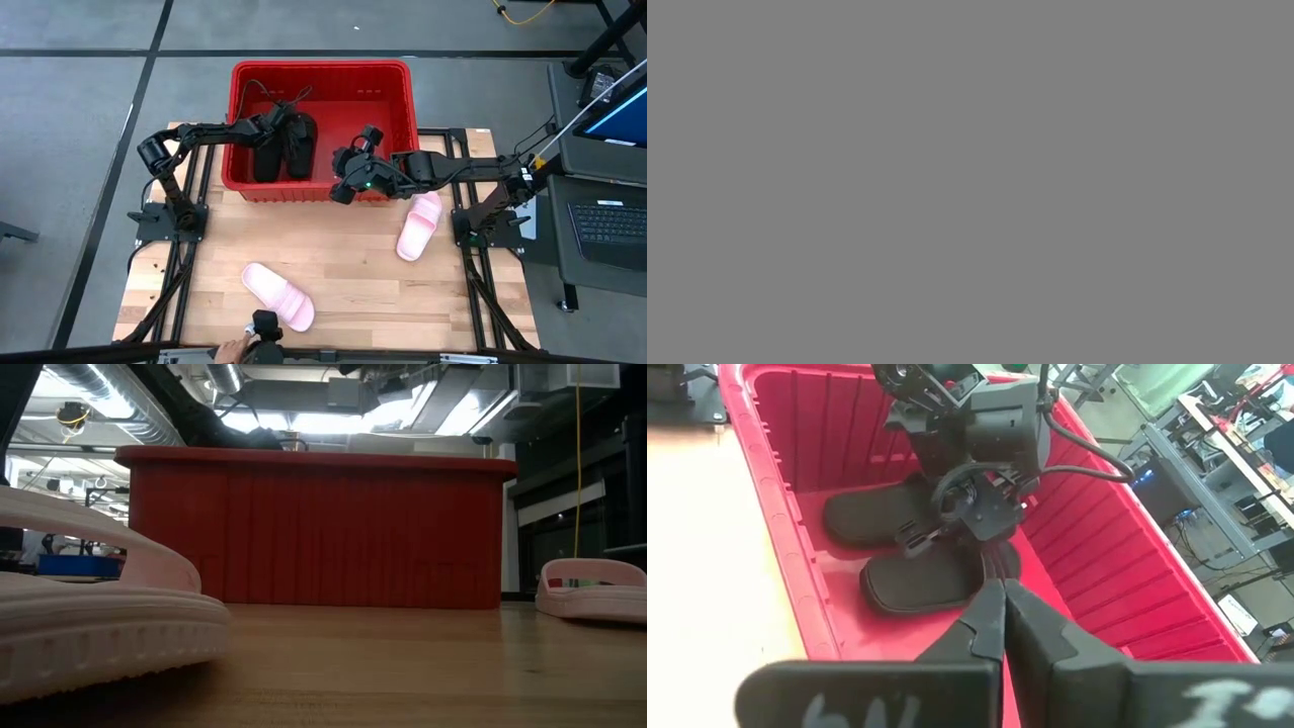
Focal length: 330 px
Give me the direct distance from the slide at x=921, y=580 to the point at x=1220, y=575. 318.8 cm
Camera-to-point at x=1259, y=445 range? 271.2 cm
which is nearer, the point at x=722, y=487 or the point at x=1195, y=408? the point at x=722, y=487
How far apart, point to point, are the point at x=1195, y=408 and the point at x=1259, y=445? 73.8 cm
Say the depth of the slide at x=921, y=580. 44.8 cm
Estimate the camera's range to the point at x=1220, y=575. 275.5 cm
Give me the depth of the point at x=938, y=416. 30.0 cm
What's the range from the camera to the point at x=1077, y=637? 6.9 cm
